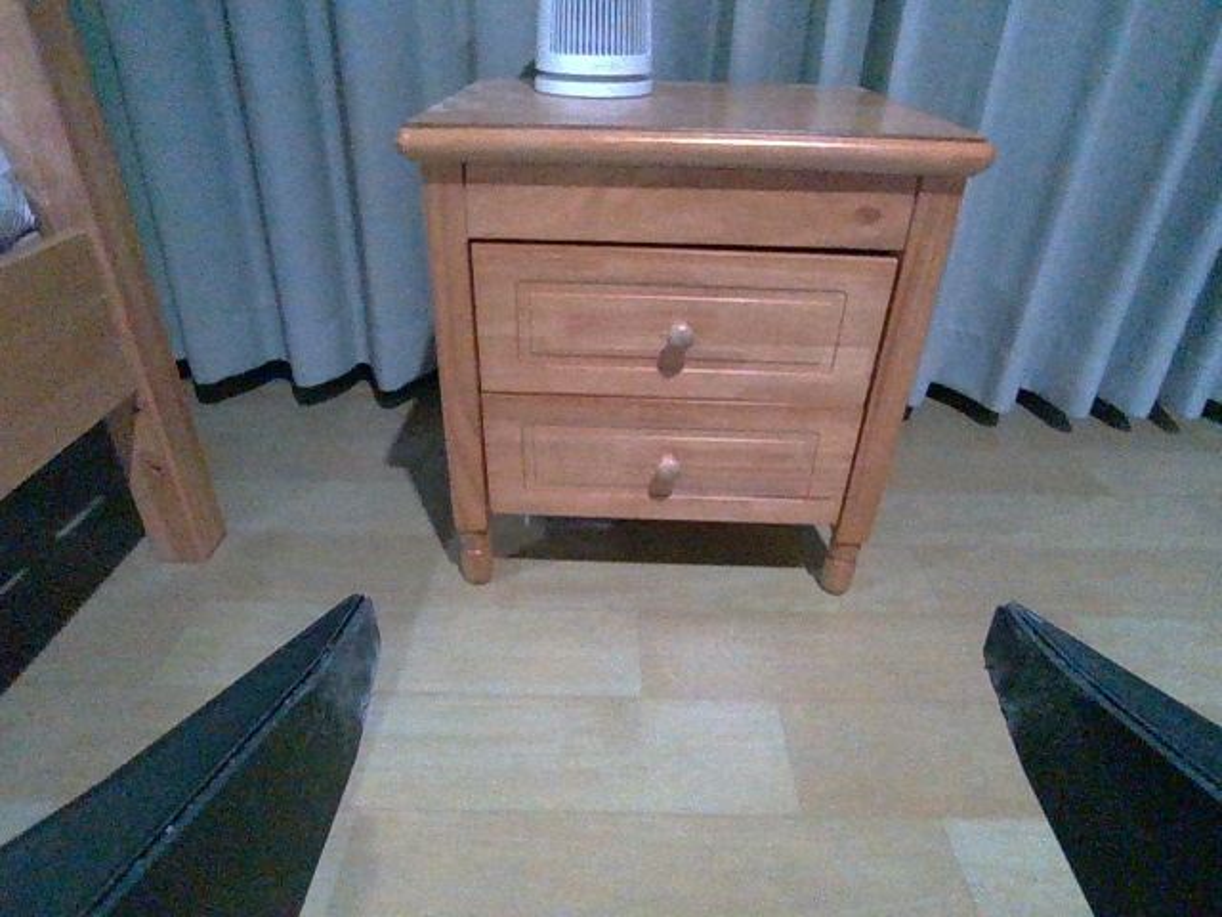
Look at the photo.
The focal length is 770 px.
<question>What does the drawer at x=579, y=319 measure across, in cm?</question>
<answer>Roughly 13.3 cm.</answer>
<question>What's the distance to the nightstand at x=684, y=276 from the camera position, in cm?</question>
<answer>Around 65.8 cm.</answer>
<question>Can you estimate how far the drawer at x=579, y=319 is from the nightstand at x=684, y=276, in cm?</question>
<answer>Best guess: 10.0 cm.</answer>
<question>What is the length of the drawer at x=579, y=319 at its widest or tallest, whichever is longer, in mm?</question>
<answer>About 360 mm, I think.</answer>
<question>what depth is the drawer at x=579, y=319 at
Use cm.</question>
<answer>It's roughly 67.8 cm from the lens.</answer>
